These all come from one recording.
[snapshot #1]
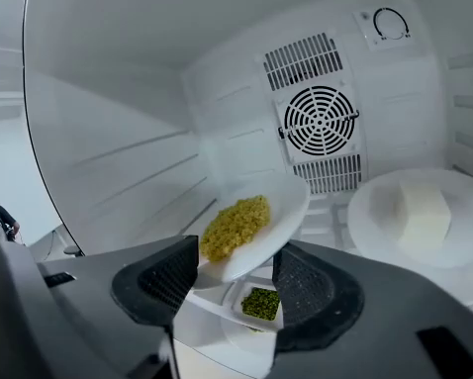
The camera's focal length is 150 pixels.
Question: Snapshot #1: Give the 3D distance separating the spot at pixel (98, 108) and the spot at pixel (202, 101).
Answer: 13.9 centimeters

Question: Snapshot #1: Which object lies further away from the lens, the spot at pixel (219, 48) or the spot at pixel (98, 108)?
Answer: the spot at pixel (219, 48)

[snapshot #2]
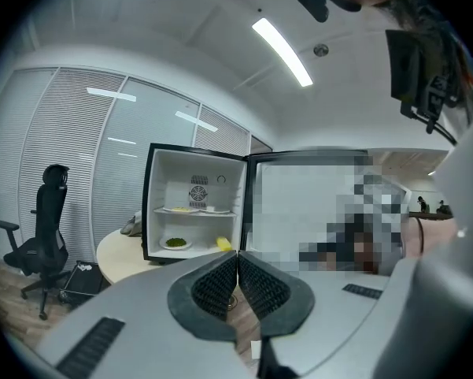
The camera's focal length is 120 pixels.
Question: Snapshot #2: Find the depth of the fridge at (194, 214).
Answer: 47.0 centimeters

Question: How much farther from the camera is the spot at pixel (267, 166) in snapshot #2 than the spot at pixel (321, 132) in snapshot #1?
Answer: 27.7 centimeters

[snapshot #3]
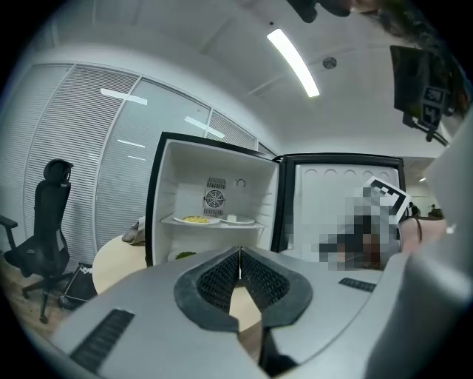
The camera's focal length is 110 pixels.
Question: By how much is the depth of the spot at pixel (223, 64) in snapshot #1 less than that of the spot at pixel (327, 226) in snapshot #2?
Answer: 14.7 centimeters

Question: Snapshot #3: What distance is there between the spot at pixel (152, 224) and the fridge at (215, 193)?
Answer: 29.1 centimeters

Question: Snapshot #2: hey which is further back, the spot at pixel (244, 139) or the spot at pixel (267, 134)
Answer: the spot at pixel (267, 134)

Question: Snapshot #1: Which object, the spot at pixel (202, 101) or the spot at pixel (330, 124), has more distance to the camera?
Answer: the spot at pixel (202, 101)

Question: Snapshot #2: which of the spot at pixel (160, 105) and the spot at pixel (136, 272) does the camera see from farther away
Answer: the spot at pixel (160, 105)

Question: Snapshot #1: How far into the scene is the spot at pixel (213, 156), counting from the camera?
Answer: 23.2 centimeters

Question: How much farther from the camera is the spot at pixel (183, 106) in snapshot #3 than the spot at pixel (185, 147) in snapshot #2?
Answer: 77.0 centimeters

